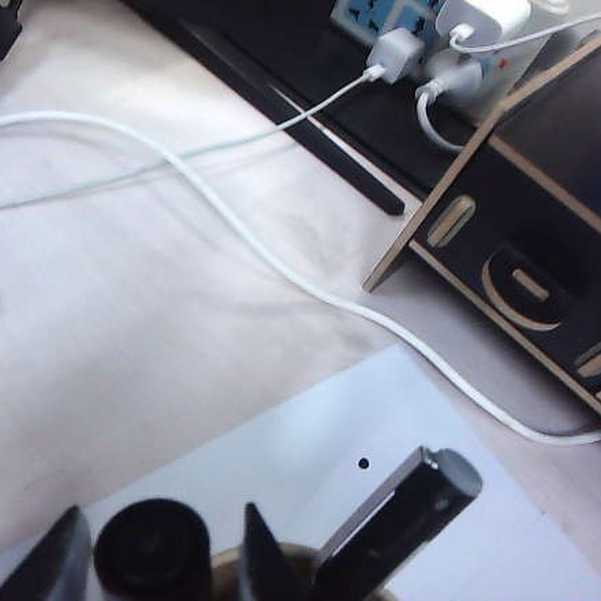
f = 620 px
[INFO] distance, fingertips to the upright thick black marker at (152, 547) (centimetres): 0.7
